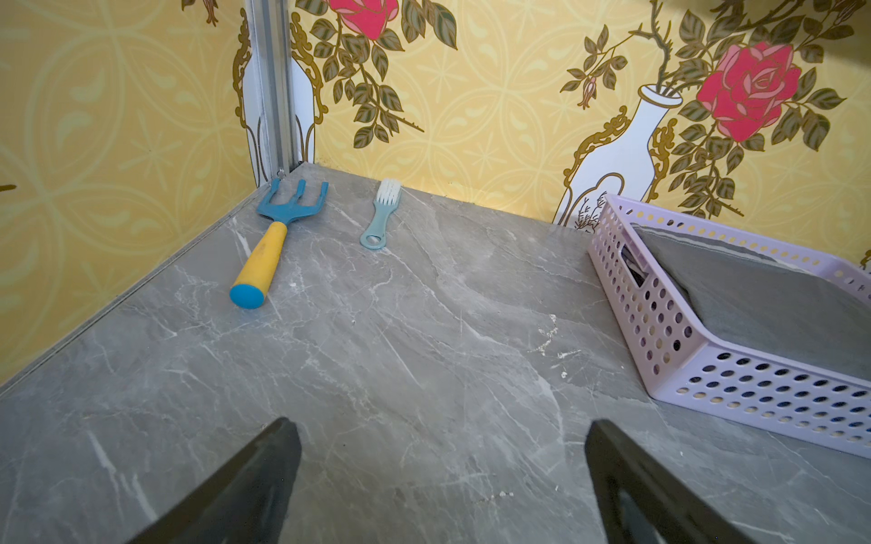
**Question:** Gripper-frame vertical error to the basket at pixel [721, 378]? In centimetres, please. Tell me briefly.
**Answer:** Move the gripper 9.6 cm down.

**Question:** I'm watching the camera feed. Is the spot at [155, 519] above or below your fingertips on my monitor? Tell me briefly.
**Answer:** The spot at [155, 519] appears below the fingertips in the picture.

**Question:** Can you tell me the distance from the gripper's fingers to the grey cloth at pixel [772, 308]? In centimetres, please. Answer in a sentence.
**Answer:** The distance from the fingertips to the grey cloth is 40.1 cm.

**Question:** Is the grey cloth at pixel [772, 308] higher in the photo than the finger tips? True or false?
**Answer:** True.

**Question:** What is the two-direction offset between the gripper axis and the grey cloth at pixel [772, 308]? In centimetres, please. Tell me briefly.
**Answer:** It's 34.0 cm right and 9.0 cm down.

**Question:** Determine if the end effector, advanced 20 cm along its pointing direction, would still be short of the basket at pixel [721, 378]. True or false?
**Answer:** false

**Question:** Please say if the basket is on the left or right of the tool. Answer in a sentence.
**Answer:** To center on the basket, the arm must translate right.

